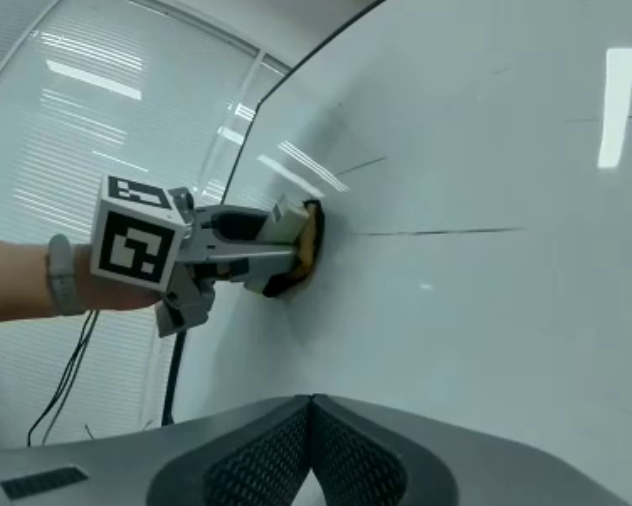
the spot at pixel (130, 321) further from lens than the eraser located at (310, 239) yes
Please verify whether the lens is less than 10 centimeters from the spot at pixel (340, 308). no
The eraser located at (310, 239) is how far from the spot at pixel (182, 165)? 926 millimeters
